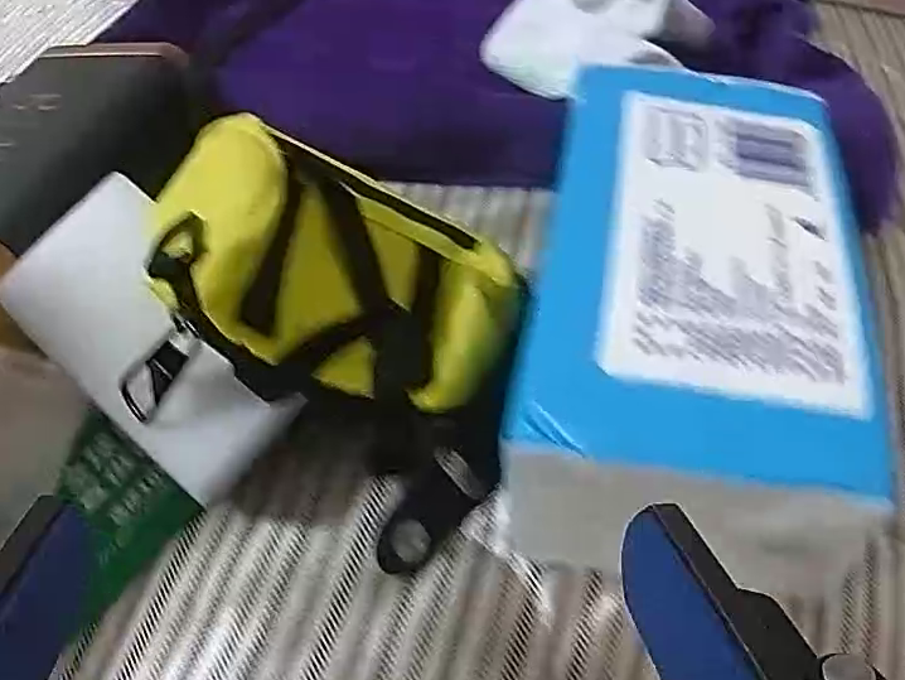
### Width of the yellow pouch please. Answer in cm.
10.1 centimetres or so.

### So which is further, the yellow pouch or the blue tissue pack?
The yellow pouch is farther.

### what's the real distance the yellow pouch located at (294,265) to the blue tissue pack located at (701,356)
Answer in cm.
That's roughly 10.3 centimetres.

